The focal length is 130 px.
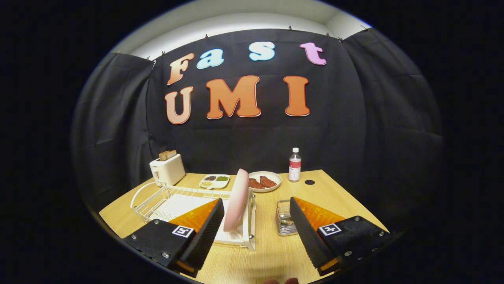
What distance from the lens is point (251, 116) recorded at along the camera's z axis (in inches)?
29.79

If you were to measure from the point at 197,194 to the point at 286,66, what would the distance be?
0.973 meters

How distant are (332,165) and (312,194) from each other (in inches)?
15.95

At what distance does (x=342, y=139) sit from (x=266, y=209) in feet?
2.211

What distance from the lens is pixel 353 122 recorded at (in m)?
0.649

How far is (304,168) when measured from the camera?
0.789 metres

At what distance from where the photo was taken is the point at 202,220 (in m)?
0.087

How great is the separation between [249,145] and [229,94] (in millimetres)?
393

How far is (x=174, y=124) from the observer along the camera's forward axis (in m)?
0.820

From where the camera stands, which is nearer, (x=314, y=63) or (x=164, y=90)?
(x=314, y=63)

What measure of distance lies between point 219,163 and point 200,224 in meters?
0.792

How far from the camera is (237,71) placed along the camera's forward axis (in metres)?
0.699

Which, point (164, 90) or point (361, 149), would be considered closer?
point (361, 149)

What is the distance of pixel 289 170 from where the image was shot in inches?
24.18

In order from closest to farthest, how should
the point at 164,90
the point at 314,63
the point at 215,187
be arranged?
the point at 215,187 → the point at 314,63 → the point at 164,90

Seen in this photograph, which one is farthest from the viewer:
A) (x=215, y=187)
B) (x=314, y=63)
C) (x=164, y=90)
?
(x=164, y=90)

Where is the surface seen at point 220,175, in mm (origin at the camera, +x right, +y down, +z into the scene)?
(-207, 194, 741)

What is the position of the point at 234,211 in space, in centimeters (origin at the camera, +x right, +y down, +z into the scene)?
(-3.6, 12.9, 19.9)

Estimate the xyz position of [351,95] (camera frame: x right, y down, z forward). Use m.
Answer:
(0.646, -0.397, 0.610)

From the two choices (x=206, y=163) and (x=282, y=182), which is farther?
(x=206, y=163)

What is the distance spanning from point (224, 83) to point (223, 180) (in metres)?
0.679

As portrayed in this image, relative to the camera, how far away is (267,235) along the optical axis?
276 millimetres

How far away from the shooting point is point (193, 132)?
2.682 ft
